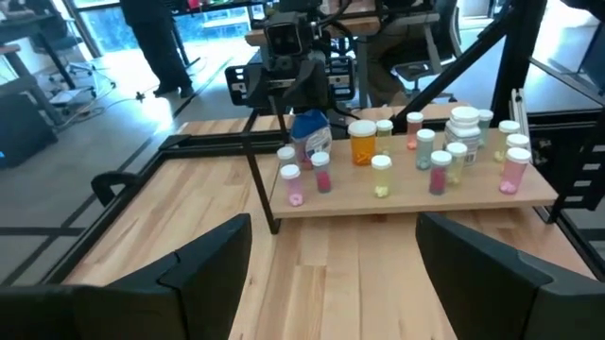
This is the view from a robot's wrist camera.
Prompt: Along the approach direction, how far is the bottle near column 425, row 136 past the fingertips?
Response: about 35.3 cm

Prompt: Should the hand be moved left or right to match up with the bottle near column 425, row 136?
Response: right

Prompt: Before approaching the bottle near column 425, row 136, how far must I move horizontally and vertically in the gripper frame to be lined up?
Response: 16.9 cm to the right, 4.9 cm down

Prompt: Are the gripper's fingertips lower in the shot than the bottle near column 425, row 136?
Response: yes

